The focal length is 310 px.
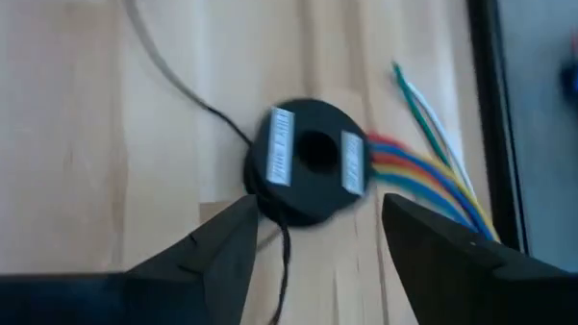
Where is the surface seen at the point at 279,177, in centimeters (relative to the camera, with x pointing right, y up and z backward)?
(-0.5, -0.7, -15.0)

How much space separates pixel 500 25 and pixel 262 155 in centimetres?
29.4

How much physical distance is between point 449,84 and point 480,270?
0.885ft

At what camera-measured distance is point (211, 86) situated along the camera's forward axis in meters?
0.186

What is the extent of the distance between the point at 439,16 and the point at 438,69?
0.054 meters

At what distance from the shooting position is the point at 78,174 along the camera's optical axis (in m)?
0.152

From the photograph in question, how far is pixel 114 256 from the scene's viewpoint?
156 millimetres

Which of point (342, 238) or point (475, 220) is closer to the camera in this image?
point (342, 238)

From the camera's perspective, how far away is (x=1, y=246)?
137 millimetres

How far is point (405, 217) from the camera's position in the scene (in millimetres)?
89

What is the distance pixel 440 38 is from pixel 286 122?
0.702 feet

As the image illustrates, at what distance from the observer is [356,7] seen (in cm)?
24.4

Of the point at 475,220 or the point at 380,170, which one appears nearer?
the point at 380,170

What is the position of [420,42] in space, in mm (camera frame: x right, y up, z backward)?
(118, 107, -274)

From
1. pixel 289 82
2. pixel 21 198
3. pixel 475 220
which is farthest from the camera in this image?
pixel 475 220

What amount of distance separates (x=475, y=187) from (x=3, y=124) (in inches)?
13.46

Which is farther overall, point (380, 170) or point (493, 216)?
point (493, 216)

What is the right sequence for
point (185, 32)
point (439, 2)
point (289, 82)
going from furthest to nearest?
point (439, 2) > point (289, 82) > point (185, 32)

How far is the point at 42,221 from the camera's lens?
5.67 inches

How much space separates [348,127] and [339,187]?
3.8cm

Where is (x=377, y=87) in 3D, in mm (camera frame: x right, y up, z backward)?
(70, 59, -245)

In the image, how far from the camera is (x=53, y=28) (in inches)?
6.00

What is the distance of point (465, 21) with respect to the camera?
0.308 metres
